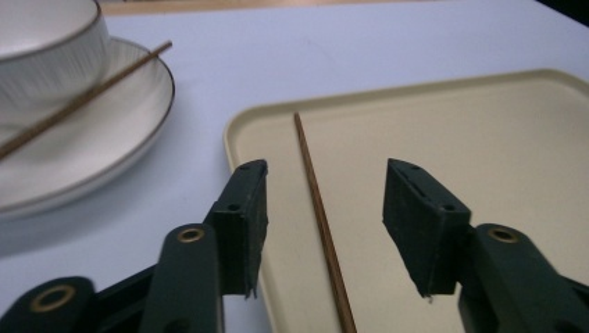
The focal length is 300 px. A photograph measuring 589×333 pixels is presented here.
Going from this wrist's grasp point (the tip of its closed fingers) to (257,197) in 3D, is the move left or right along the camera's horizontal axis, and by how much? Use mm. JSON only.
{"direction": "left", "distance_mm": 20}

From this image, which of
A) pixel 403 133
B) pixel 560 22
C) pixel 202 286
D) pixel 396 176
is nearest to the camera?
pixel 202 286

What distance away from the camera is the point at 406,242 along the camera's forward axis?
0.088 metres

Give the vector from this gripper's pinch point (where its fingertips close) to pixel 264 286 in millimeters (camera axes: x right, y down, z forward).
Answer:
(-25, 53, 38)

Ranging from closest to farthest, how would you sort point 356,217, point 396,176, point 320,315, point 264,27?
point 396,176 < point 320,315 < point 356,217 < point 264,27

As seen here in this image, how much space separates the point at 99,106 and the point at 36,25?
0.236ft

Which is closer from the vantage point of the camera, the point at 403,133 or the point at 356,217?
the point at 356,217

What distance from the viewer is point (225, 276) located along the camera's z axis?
76 mm

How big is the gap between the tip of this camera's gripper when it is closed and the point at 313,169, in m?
0.099

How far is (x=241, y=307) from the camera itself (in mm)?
153

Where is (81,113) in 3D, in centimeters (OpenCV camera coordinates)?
(-15.4, -3.9, 21.5)

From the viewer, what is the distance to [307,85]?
0.286 meters

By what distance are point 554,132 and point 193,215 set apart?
0.313 metres

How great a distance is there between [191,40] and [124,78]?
126 millimetres

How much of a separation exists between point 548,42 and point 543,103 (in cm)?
17.1

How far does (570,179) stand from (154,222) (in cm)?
30.2

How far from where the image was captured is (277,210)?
189 mm

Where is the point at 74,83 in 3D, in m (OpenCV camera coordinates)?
(-0.136, -0.051, 0.184)

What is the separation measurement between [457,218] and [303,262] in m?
0.111

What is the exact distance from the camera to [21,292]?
0.147 meters

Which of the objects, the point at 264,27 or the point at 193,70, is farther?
the point at 264,27

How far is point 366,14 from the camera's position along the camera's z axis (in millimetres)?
406

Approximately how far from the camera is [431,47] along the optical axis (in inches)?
14.17

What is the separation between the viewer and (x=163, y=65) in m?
0.235

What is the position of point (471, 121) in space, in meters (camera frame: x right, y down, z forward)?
(0.158, -0.041, 0.268)

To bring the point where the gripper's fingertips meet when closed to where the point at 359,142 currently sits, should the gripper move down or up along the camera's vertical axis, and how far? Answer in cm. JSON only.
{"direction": "up", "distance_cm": 2.7}

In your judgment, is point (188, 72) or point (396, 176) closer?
point (396, 176)
